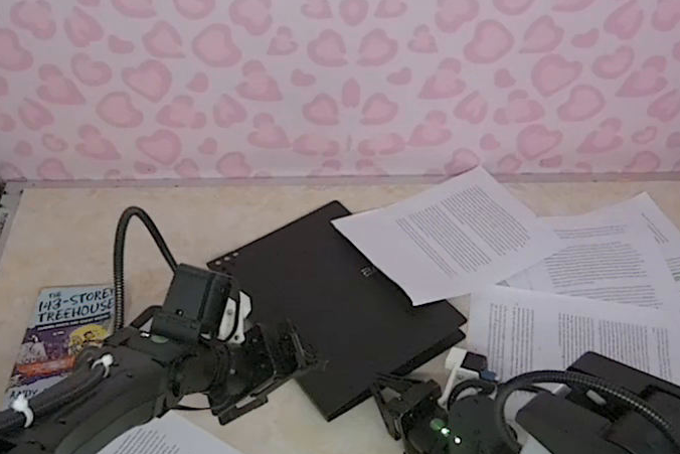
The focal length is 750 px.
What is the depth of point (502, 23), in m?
1.06
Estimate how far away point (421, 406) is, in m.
0.88
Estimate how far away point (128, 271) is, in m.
0.74
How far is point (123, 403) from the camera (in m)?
0.60
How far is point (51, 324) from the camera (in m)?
1.04
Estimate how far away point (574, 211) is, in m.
1.19
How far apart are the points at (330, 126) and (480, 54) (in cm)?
25.0
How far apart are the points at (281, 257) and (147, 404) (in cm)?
50.3
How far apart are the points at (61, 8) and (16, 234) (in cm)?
36.8
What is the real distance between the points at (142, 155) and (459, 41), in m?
0.53
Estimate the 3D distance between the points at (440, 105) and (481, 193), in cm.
16.4
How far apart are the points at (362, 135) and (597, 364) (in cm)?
64.9
